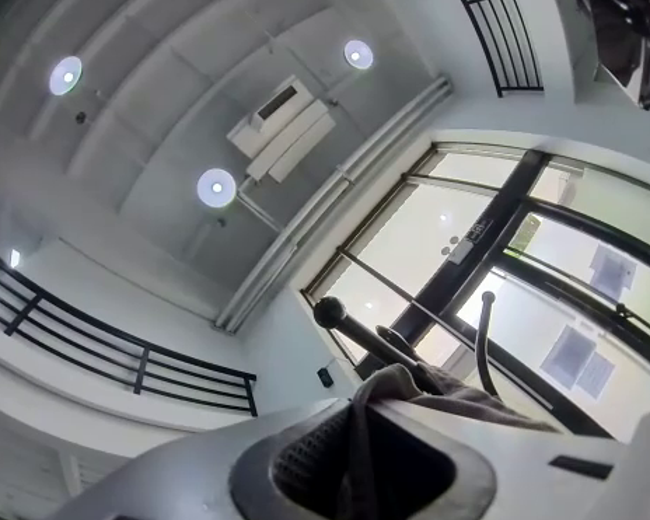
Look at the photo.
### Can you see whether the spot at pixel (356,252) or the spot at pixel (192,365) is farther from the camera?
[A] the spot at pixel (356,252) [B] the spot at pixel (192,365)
A

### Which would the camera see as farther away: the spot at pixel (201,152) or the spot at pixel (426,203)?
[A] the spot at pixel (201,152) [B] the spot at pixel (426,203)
A

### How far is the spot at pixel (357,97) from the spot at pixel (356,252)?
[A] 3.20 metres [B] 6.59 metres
A

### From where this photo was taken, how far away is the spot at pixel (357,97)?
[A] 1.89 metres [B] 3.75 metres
B

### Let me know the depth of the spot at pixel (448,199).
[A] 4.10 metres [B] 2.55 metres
B

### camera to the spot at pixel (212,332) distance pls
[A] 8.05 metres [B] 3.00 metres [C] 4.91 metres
B

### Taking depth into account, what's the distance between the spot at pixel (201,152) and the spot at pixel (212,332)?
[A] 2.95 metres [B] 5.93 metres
A

